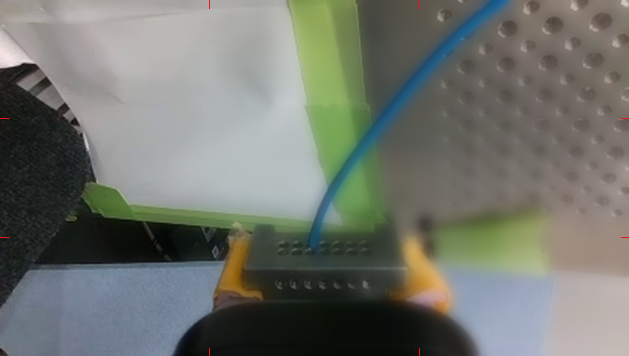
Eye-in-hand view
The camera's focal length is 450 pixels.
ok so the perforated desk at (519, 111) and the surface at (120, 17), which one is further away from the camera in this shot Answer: surface at (120, 17)
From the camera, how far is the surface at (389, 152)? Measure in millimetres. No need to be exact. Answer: 304
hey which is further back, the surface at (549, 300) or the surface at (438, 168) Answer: surface at (549, 300)
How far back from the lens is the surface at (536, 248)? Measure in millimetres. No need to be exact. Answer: 305
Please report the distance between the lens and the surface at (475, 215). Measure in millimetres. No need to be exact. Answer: 323
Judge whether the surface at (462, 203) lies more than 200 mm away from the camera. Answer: yes
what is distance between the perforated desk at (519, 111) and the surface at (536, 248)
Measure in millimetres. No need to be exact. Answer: 103
